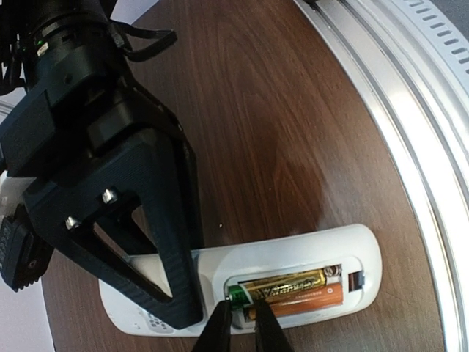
[request] Want the golden-orange battery located at x=316, y=298 closer to the image centre? Push it from which side, left or right?
[reply] Right.
[request] To turn away from the golden-orange battery located at x=316, y=298, should the wrist camera pan right or left?
[reply] Left.
